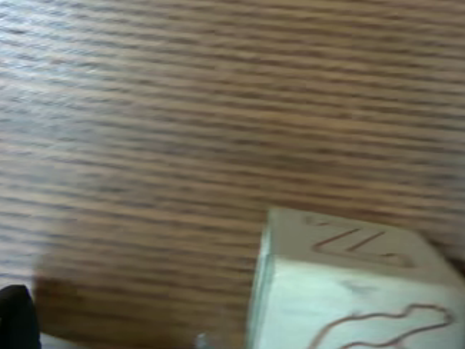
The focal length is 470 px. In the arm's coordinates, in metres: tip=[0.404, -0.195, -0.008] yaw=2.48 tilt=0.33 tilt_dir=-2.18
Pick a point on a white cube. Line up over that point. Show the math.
White cube: at (364, 303)
Spot straight below the gripper: (257, 311)
Gap right in the picture ~ 0.016 m
Gap up in the picture ~ 0.014 m
Picture right, in the arm's axes = (cos(yaw), sin(yaw)) = (cos(2.48), sin(2.48)) = (-0.789, 0.614)
Picture up, in the arm's axes = (-sin(yaw), cos(yaw)) = (-0.614, -0.789)
Move = gap right * picture right + gap up * picture up = 0.016 * (-0.789, 0.614) + 0.014 * (-0.614, -0.789) = (-0.021, -0.001) m
Target = tip + move = (0.404, -0.195) + (-0.021, -0.001) = (0.383, -0.196) m
Distance to move = sqrt((-0.021)**2 + (-0.001)**2) = 0.021 m
Lined up before the move (within 0.02 m)? 0.021 >= 0.02, so no
